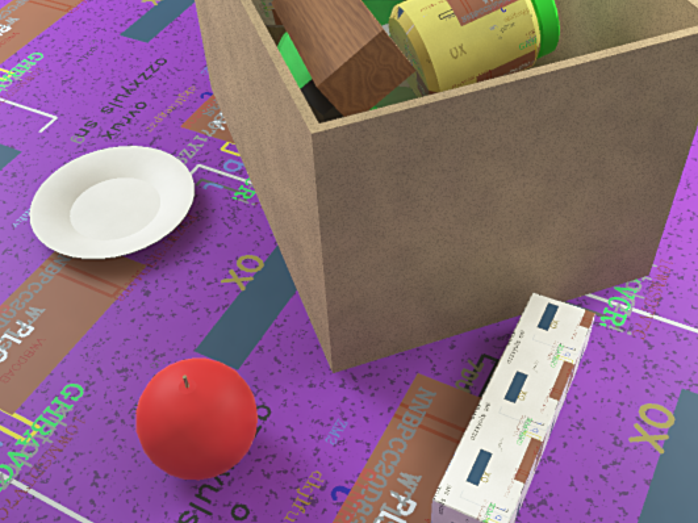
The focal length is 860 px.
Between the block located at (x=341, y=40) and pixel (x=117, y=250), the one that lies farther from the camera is pixel (x=117, y=250).
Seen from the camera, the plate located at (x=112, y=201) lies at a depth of seventy-six centimetres.
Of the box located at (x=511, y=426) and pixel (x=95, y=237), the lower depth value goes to the box located at (x=511, y=426).
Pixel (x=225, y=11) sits sixty-four centimetres from the camera.
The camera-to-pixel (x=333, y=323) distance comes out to fifty-eight centimetres.
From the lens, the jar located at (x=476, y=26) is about fifty-eight centimetres away.
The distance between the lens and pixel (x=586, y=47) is sixty-six centimetres.
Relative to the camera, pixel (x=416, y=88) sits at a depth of sixty-three centimetres.
